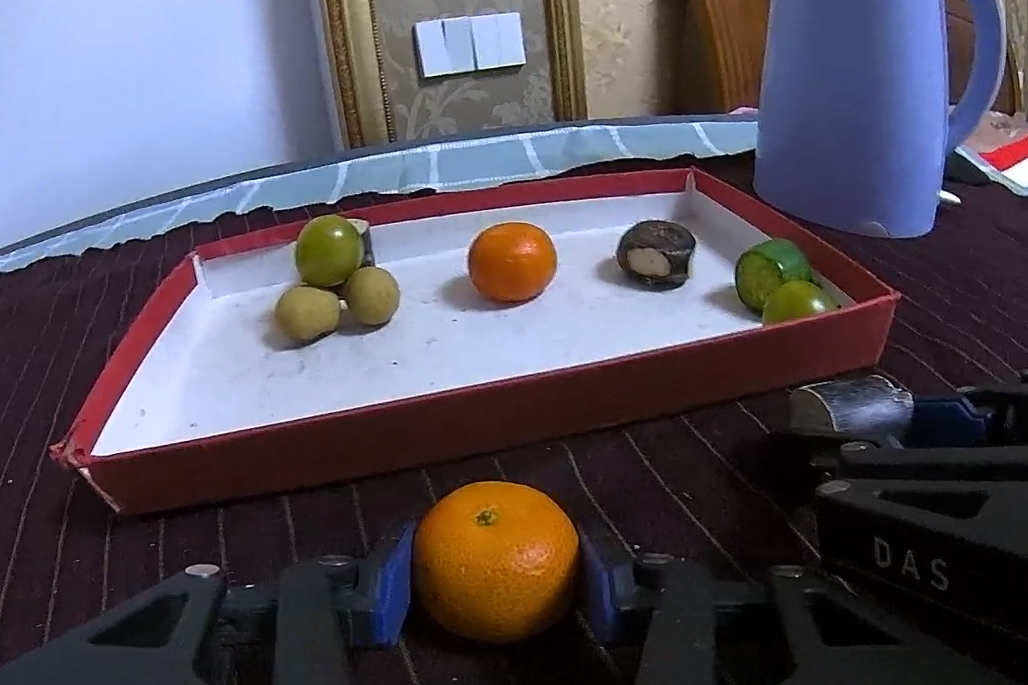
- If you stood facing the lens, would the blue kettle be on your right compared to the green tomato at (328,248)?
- no
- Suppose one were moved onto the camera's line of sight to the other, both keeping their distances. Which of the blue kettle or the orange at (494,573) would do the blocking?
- the orange
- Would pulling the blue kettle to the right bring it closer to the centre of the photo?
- no
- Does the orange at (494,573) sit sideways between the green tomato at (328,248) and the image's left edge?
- no
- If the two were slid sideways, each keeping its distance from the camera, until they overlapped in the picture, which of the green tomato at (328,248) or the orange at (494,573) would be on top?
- the orange
